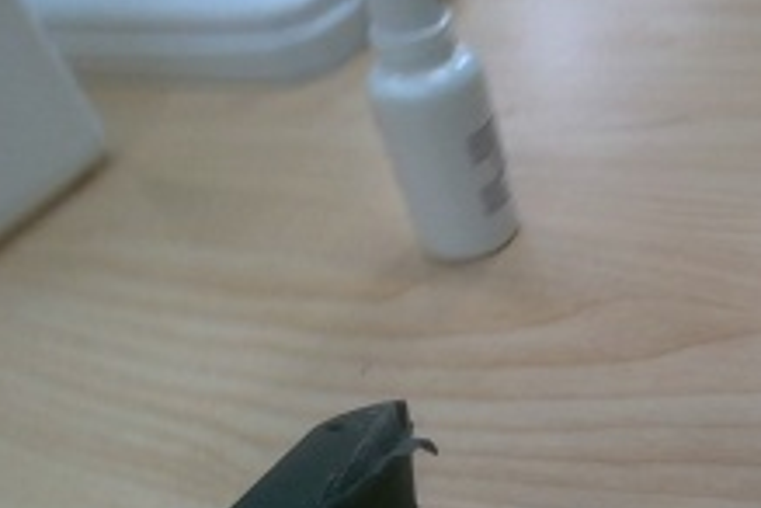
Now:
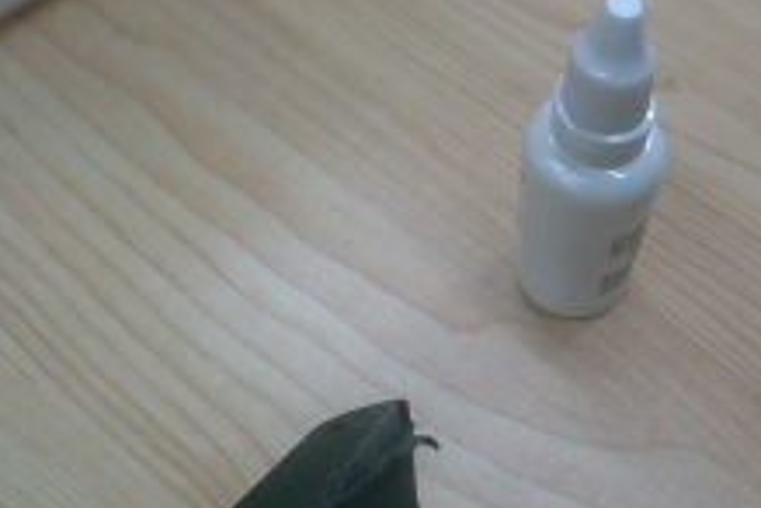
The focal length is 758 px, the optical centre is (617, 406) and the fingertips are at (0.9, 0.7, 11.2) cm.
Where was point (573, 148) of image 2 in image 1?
[400, 64]
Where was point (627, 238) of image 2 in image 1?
[480, 135]
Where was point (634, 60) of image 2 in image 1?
out of view
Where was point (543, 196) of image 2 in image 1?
[398, 121]
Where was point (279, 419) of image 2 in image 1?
[246, 406]
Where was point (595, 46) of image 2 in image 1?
out of view
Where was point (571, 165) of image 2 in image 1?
[403, 76]
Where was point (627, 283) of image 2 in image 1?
[514, 209]
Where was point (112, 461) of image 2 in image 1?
[100, 482]
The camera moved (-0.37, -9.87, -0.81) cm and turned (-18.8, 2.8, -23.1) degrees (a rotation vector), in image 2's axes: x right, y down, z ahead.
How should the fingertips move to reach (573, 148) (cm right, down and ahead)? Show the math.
In image 1: (400, 64)
Lens distortion: small
Without the rotation = (400, 64) rotated by (18.8, -2.8, 23.1) degrees = (551, -396)
Disparity in y = -396 - 148 = -544 px
Pixels from centre = -396 - 406 = -802 px
Depth = (focal length * move down - pixels from centre * move ahead) / disparity = (758 * (-9.87) - (-802) * (-0.81)) / (-544) = (-7481.46 - 649.62) / (-544) = -8131.08 / (-544) = 14.9 cm
Right of the camera = (x - centre x) * depth / focal length = (573 - 617) * 14.9 / 758 = -0.9 cm
Down from the camera = (y - centre y) * depth / focal length = (148 - 406) * 14.9 / 758 = -5.1 cm
Offset = (right, down, depth) - fingertips = (-0.9, -5.1, 14.9) - (0.9, 0.7, 11.2) = (-1.8, -5.8, 3.7) cm
Is that point where the fingertips would close? no
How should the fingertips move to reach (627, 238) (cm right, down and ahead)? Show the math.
In image 1: (480, 135)
Lens distortion: small
Without the rotation = (480, 135) rotated by (18.8, -2.8, 23.1) degrees = (610, -244)
Disparity in y = -244 - 238 = -482 px
Pixels from centre = -244 - 406 = -650 px
Depth = (focal length * move down - pixels from centre * move ahead) / disparity = (758 * (-9.87) - (-650) * (-0.81)) / (-482) = (-7481.46 - 526.5) / (-482) = -8007.96 / (-482) = 16.6 cm
Right of the camera = (x - centre x) * depth / focal length = (627 - 617) * 16.6 / 758 = 0.2 cm
Down from the camera = (y - centre y) * depth / focal length = (238 - 406) * 16.6 / 758 = -3.7 cm
Offset = (right, down, depth) - fingertips = (0.2, -3.7, 16.6) - (0.9, 0.7, 11.2) = (-0.7, -4.4, 5.4) cm
Is that point where the fingertips would close? no
